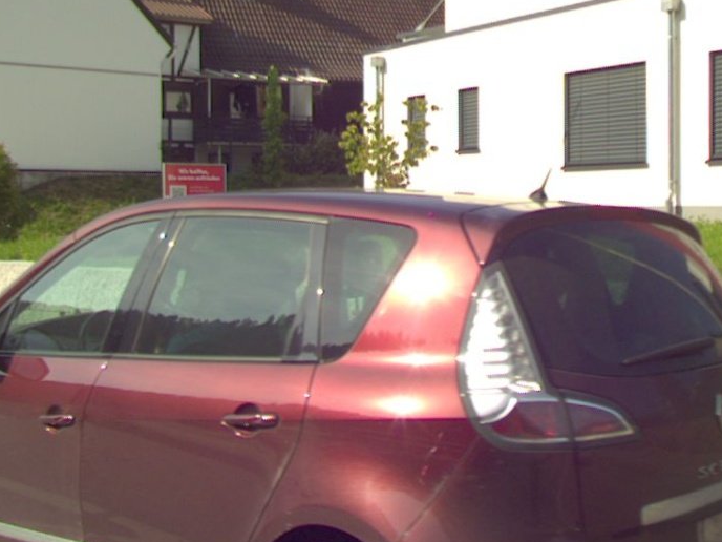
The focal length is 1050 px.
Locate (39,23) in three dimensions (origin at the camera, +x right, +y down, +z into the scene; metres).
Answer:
(-9.53, -7.18, 31.50)

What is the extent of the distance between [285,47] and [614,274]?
39.7 m

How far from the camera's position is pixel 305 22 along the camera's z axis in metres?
42.3

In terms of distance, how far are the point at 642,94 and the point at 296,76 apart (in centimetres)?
2639

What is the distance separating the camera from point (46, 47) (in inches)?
1246

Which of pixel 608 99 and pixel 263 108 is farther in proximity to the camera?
pixel 263 108

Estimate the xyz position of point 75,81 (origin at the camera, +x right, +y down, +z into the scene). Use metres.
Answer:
(-8.65, -5.62, 32.18)

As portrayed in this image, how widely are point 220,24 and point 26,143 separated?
11471 millimetres

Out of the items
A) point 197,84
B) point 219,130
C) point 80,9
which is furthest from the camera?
point 219,130

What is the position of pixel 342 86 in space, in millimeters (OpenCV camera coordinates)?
(-671, -6888, 39984)

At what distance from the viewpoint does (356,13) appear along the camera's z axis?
144 feet

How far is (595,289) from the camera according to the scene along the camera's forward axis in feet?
7.78

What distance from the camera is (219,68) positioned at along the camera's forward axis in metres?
38.7

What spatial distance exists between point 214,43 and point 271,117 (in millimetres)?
7067

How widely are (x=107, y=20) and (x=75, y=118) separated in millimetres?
3171

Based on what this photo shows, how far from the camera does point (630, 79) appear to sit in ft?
48.5

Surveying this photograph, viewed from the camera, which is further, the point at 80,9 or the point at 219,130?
the point at 219,130

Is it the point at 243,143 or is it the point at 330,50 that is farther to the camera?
the point at 330,50

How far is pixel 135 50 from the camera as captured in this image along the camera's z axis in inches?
1309

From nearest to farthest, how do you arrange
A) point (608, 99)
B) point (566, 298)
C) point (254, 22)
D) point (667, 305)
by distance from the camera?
1. point (667, 305)
2. point (566, 298)
3. point (608, 99)
4. point (254, 22)

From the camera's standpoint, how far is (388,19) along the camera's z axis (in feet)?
145

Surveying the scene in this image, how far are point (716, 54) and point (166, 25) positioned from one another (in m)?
26.6

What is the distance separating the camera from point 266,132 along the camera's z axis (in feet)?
112
